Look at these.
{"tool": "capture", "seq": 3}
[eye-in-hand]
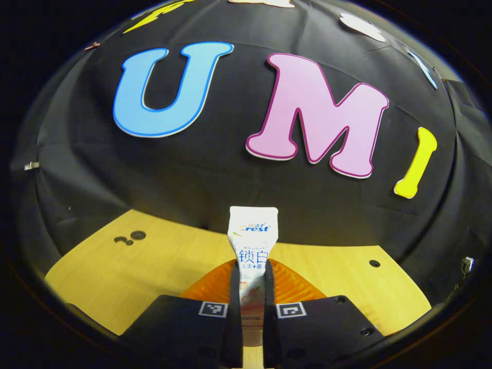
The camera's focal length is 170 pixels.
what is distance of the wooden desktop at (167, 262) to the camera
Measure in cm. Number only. 34.1
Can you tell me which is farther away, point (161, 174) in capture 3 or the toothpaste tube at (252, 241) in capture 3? point (161, 174) in capture 3
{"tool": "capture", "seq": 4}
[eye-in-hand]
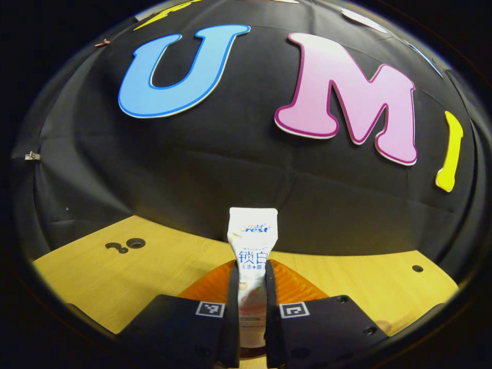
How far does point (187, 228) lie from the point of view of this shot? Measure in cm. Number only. 39.9
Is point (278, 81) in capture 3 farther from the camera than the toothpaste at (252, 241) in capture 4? yes
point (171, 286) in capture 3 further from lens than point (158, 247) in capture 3 no
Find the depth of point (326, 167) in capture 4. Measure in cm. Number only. 27.4
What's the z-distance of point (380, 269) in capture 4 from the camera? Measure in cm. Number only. 26.4
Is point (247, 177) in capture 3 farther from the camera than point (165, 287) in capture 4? yes
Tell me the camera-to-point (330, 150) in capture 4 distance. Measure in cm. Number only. 26.2
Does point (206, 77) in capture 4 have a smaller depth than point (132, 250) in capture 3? yes
